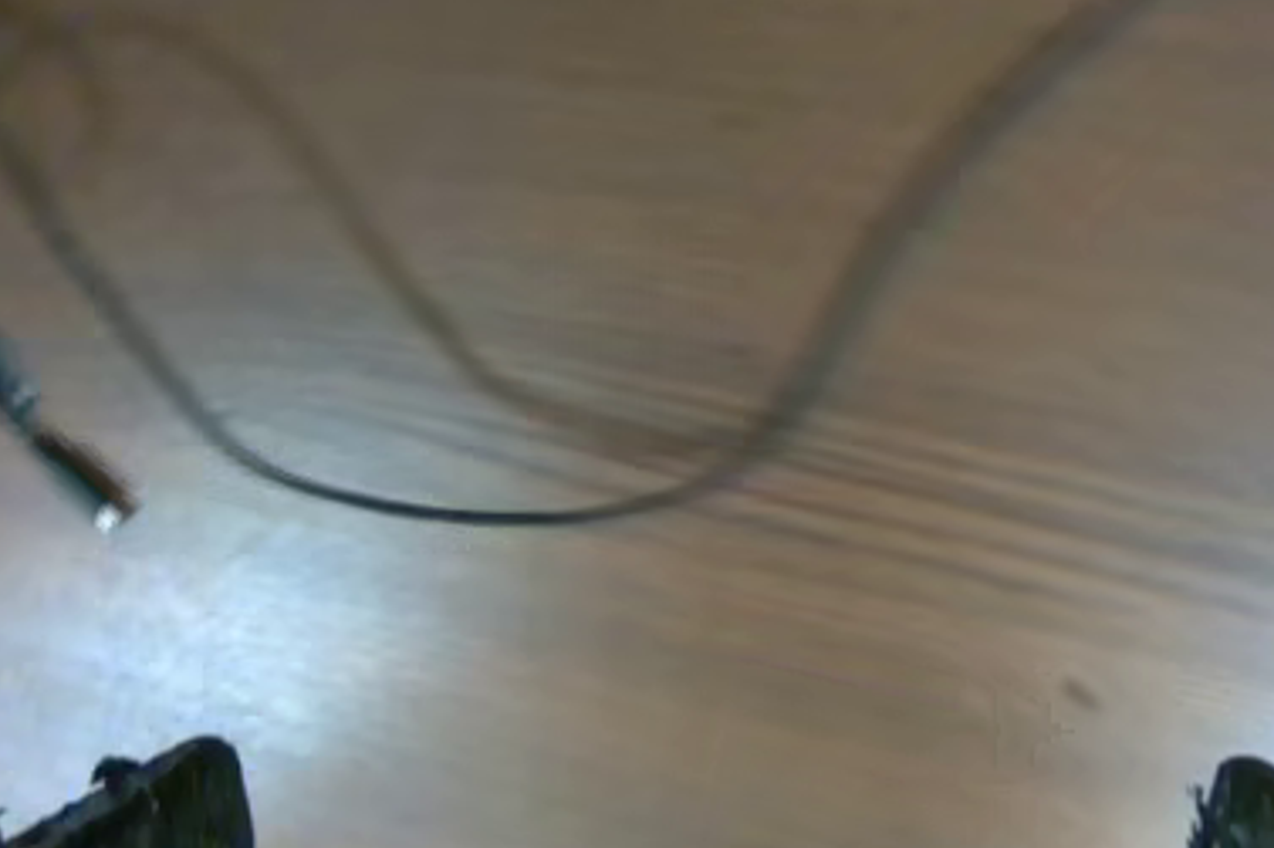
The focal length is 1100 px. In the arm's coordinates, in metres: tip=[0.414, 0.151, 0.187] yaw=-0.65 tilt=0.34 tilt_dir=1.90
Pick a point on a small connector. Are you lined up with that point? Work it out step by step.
Small connector: at (92, 484)
Where the gripper would land: (954, 365)
Gap right in the image ≈ -0.287 m
Gap up in the image ≈ -0.061 m
Image right, in the arm's axes = (cos(yaw), sin(yaw)) = (cos(-0.65), sin(-0.65)) = (0.796, -0.605)
Image up, in the arm's axes = (-sin(yaw), cos(yaw)) = (0.605, 0.796)
Move = gap right × image right + gap up × image up = -0.287 × (0.796, -0.605) + (-0.061) × (0.605, 0.796) = (-0.265, 0.125) m
New position = tip + move = (0.414, 0.151) + (-0.265, 0.125) = (0.149, 0.276) m
Length of the move = √((-0.265)² + 0.125²) = 0.293 m
Lined up (within 0.02 m)? 0.293 ≥ 0.02, so no
